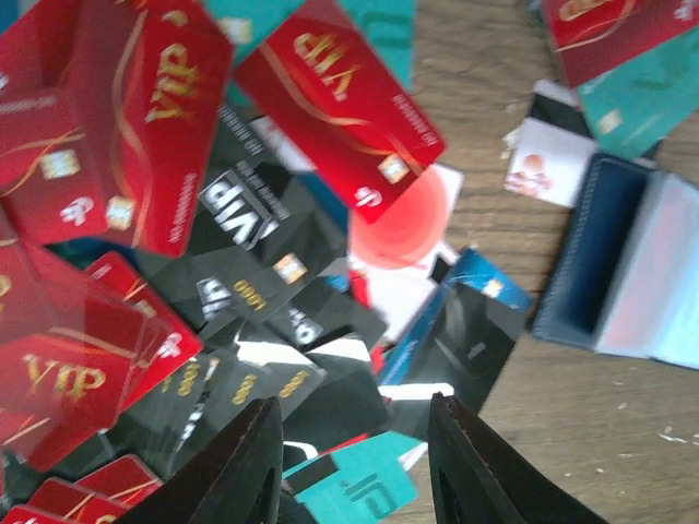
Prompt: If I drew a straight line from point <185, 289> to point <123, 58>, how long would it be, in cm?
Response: 9.1 centimetres

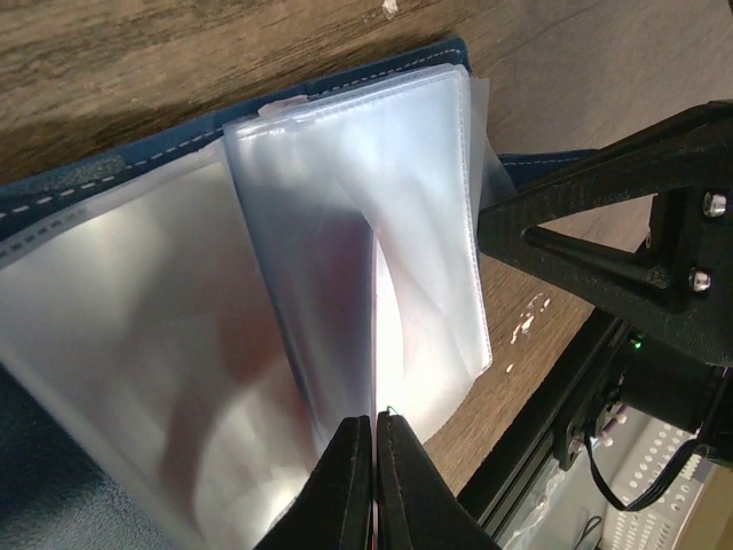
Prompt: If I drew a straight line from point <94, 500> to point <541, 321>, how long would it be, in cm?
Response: 21.8 centimetres

